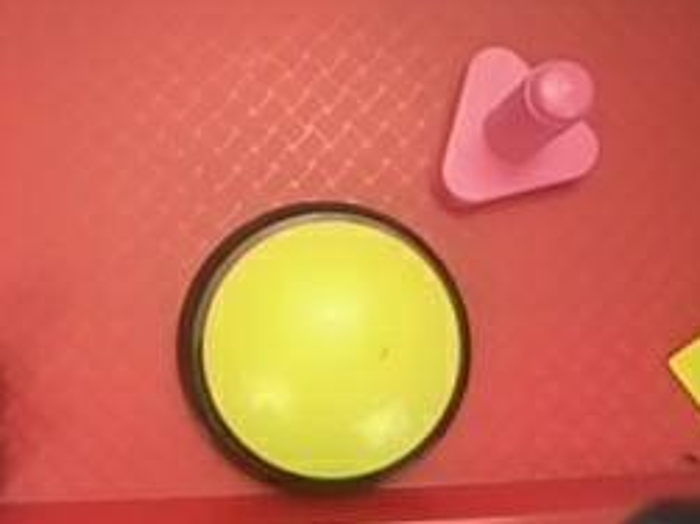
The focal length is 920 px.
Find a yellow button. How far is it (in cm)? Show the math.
Pixel: (327, 341)
Edge pixels: (179, 347), (467, 347)
Size in the image = 467 − 179 = 288 px
Physical size ≈ 8.0 cm
Depth = focal length × physical size / size in the image = 920 × 8.0 / 288 = 25.6 cm
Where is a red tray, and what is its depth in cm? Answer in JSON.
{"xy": [257, 54], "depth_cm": 28.6}
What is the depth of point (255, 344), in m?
0.25
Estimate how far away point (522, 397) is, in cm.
28.6
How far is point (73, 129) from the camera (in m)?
0.28
